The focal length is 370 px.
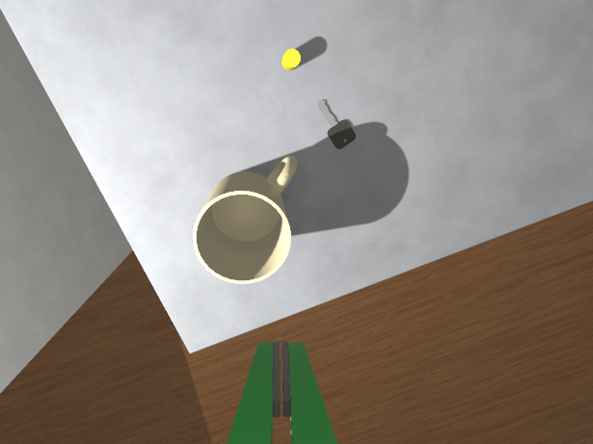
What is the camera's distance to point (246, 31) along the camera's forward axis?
1.173ft

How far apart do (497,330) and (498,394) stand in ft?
1.069

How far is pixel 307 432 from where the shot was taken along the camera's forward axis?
0.070 metres

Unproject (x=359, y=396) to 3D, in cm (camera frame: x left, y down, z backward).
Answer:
(-26.6, 75.7, -163.9)

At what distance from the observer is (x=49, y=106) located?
102.1 centimetres

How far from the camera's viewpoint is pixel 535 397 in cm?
173.0

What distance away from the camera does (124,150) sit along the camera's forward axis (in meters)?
0.376

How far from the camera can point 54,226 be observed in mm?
845

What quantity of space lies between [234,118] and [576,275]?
1.712m

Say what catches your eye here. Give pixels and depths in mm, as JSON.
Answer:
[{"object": "cap", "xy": [290, 59], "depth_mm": 345}, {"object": "mug", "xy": [245, 225], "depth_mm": 408}, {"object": "key", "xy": [337, 128], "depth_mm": 390}]

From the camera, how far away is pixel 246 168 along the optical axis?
15.52 inches

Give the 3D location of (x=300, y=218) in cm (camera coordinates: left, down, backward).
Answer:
(-0.3, -0.5, -41.6)

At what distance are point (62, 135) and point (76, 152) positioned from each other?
62 millimetres

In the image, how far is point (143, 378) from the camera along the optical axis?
1.512m

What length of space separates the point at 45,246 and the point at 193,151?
0.619 metres
